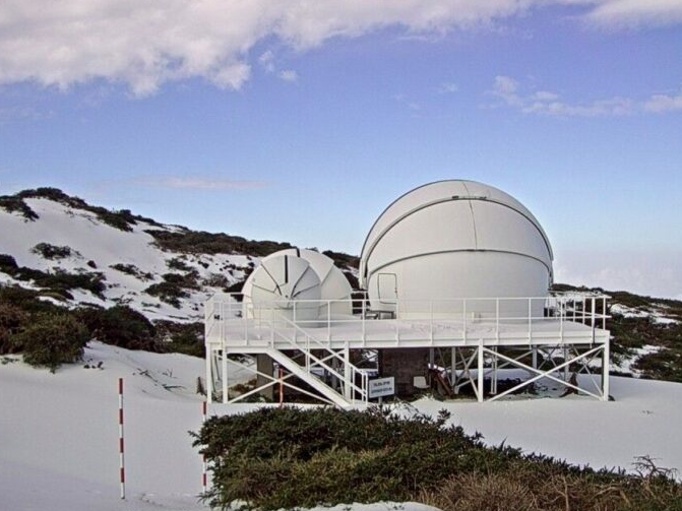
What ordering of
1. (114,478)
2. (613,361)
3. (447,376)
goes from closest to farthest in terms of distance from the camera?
(114,478) → (447,376) → (613,361)

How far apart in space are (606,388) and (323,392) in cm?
686

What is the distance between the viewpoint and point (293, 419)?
9.87 m

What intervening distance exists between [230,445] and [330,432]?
1.20 metres

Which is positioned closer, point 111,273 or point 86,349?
point 86,349

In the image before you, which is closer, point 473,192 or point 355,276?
point 473,192

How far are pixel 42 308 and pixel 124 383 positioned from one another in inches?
192

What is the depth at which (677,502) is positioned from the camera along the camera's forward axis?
19.2 ft

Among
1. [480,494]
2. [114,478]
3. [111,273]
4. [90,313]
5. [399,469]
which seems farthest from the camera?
[111,273]

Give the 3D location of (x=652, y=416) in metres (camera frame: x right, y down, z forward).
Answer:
(6.96, 3.60, 17.54)

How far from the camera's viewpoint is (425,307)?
21027 mm

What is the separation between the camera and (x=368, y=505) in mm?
7191

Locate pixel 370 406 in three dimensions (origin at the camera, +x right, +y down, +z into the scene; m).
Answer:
(0.42, 2.12, 11.13)

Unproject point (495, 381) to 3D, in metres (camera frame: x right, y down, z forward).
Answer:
(3.84, 3.13, 19.65)

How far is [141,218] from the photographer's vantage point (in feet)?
215

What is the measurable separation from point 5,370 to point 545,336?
40.0 feet

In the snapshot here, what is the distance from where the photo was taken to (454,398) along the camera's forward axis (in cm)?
1934

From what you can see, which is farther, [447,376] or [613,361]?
[613,361]

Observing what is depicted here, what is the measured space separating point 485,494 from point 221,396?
505 inches

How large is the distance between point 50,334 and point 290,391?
562cm

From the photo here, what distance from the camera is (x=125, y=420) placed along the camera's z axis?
14612mm

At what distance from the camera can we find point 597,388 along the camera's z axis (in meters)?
20.0

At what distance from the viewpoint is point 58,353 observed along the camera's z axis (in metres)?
17.9
